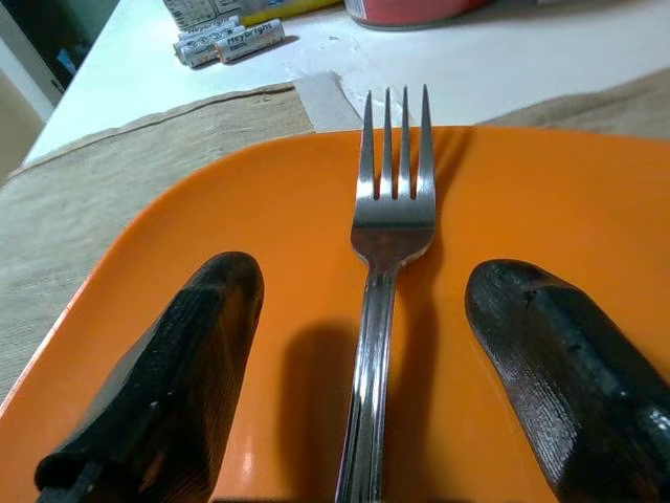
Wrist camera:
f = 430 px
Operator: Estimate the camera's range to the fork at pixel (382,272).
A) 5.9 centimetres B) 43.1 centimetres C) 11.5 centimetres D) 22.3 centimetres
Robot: C)
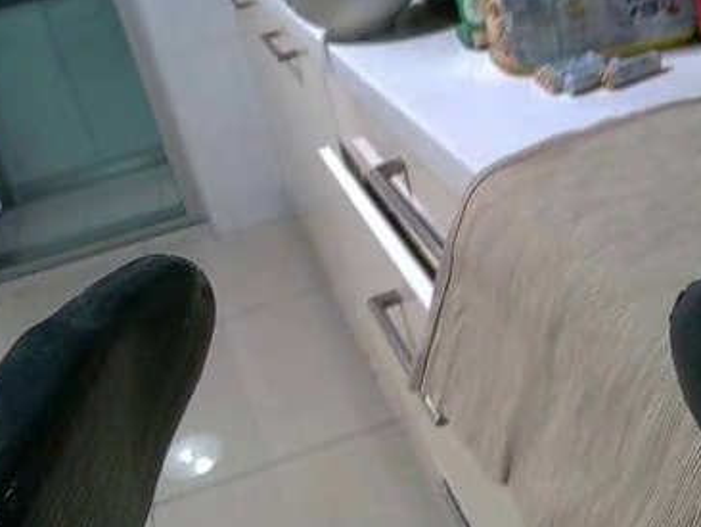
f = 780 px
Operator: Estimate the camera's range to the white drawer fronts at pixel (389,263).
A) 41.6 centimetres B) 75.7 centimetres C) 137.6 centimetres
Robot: B)
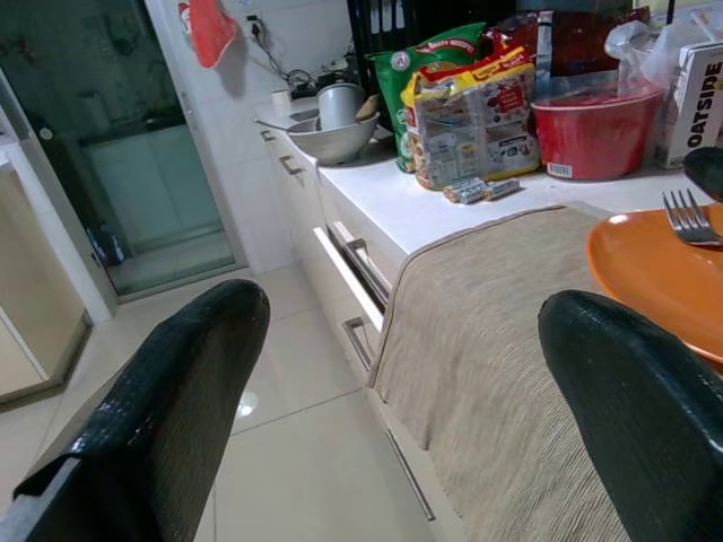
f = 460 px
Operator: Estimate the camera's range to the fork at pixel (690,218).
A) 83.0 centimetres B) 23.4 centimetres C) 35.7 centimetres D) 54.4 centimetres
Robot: C)
